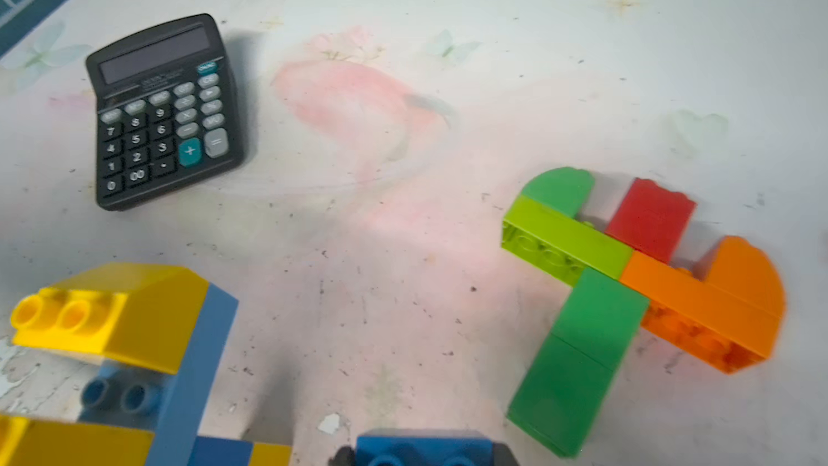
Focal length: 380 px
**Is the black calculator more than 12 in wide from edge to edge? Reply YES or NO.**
NO.

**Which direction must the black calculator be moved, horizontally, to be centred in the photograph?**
Right.

